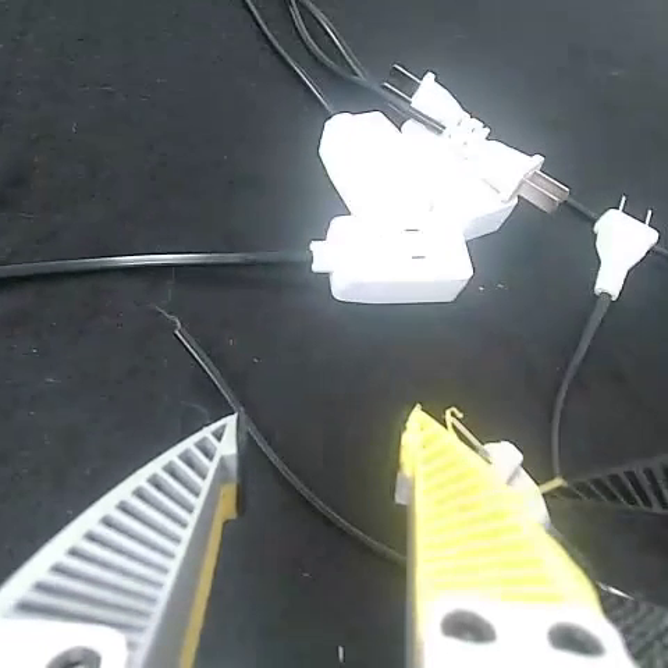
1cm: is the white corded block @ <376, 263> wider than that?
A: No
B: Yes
B: Yes

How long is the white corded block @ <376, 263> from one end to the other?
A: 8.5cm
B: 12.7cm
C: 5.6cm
C: 5.6cm

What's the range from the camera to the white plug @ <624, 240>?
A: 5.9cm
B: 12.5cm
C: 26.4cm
C: 26.4cm

